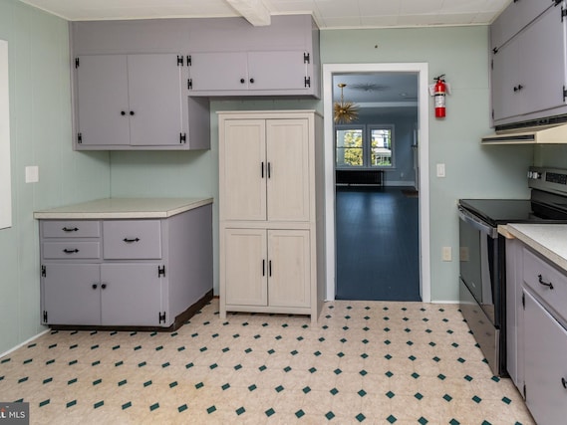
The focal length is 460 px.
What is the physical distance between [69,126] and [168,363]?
6.44ft

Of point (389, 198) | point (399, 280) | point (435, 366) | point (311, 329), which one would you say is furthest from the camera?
point (389, 198)

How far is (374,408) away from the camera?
2.18 meters

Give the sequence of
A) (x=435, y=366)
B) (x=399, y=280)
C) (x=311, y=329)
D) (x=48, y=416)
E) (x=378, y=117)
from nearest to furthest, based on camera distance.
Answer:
(x=48, y=416) → (x=435, y=366) → (x=311, y=329) → (x=399, y=280) → (x=378, y=117)

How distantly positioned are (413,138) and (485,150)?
11662mm

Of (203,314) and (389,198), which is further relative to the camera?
(389,198)

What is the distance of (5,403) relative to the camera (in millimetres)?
2244

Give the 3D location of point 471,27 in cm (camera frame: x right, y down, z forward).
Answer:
(147, -144, 358)

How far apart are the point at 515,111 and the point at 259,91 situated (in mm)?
1738

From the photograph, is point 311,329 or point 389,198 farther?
point 389,198

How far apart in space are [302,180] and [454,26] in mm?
1750

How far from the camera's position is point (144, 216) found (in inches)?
119

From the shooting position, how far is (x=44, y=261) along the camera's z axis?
309 centimetres

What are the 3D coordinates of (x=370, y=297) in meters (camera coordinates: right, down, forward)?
(0.74, 0.72, 3.92)

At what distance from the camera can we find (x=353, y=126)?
49.0 feet

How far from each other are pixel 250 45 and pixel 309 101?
0.68 m

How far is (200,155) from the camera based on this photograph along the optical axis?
12.7 ft

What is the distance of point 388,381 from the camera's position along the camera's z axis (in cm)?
244

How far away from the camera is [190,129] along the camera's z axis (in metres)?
3.46

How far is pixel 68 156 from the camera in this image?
3420 mm

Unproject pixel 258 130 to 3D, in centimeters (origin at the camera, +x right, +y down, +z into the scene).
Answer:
(-18, -59, 329)

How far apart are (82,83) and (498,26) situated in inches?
122
